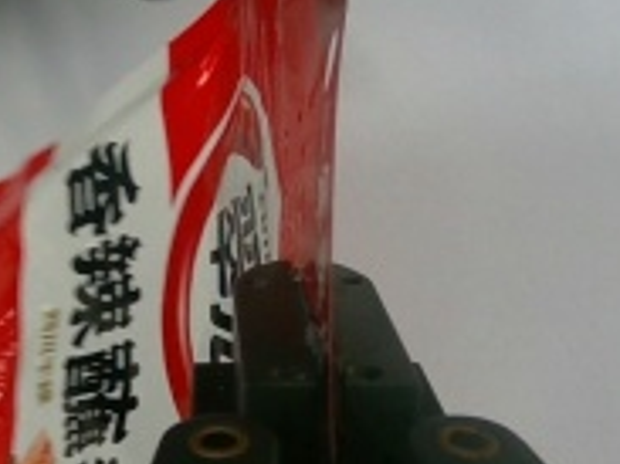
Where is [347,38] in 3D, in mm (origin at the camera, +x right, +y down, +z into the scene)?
(12, -68, 268)

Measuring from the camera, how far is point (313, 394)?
3.21 inches

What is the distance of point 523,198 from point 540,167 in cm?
1.2

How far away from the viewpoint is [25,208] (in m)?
0.259

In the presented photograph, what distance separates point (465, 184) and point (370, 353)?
161 millimetres

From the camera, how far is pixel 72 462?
0.224m

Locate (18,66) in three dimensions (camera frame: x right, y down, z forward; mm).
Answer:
(-115, -66, 285)

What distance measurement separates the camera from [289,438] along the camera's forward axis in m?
0.081

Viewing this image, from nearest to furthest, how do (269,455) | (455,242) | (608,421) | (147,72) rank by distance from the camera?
1. (269,455)
2. (608,421)
3. (455,242)
4. (147,72)

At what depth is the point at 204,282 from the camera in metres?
0.233

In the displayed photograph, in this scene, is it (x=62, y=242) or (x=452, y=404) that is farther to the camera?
(x=62, y=242)

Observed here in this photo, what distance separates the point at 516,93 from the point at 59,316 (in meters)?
0.169

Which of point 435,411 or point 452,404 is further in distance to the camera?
point 452,404

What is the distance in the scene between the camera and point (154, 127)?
0.260 metres

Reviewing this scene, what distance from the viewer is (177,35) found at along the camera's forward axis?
0.275 m

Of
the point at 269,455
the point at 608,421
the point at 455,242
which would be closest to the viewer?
the point at 269,455

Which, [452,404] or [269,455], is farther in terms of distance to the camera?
[452,404]

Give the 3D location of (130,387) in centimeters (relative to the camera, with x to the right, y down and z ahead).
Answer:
(-5.8, 5.0, 22.9)

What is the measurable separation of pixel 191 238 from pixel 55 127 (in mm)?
77

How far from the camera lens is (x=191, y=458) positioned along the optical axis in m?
0.069

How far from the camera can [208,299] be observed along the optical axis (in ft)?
0.758

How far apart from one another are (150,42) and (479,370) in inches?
6.65
